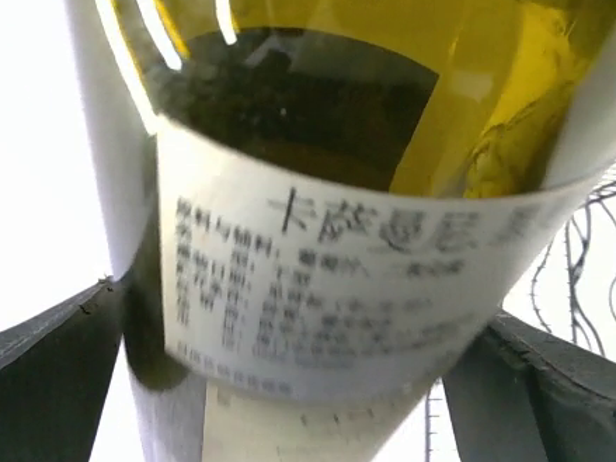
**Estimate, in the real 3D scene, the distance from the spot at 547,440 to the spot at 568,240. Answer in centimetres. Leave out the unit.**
47.5

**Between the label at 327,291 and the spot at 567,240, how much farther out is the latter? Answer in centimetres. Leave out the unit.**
44.1

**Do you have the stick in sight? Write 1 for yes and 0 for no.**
0

